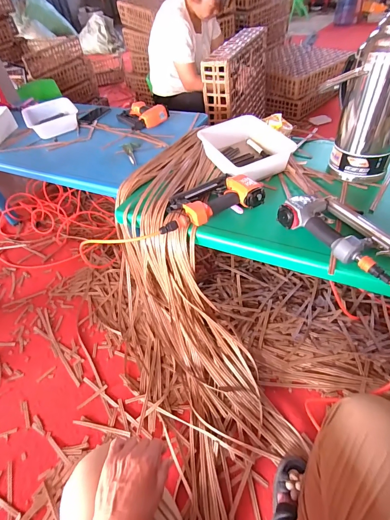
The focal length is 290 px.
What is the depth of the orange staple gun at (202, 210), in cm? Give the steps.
Opposite edges: (158, 230), (265, 193)
Physical size ≈ 30.1 cm
Size in pixels = √((265 − 158)² + (230 − 193)²) = 113 px
Distance from the camera = focal length × physical size ÷ size in pixels = 290 × 30.1 ÷ 113 = 77.2 cm
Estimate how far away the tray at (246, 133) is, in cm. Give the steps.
Opposite edges: (203, 147), (297, 147)
Physical size ≈ 29.3 cm
Size in pixels = 297 − 203 = 94 px
Distance from the camera = focal length × physical size ÷ size in pixels = 290 × 29.3 ÷ 94 = 90.4 cm
